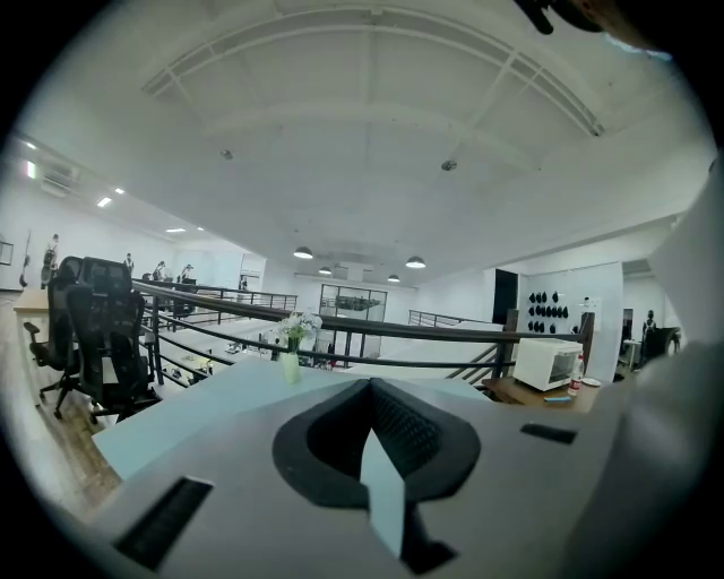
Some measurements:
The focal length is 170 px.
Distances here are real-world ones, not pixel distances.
Q1. For the log: distance between pixel (379, 310) and pixel (445, 382)?
A1. Estimated: 22.4 feet.

Q2. Is pixel (310, 284) more in the foreground than pixel (441, 145)? Yes or no?
A2. No.

Q3. When you look at this picture and think about how far things are from the camera, which would you say is nearer, pixel (345, 247) or pixel (445, 382)?
A3. Pixel (445, 382) is the nearer one.

Q4. i need the depth for pixel (402, 216)
A4. 12.4 feet, roughly.

Q5. which one is more distant pixel (379, 310) or pixel (310, 145)
A5. Pixel (379, 310) is further.

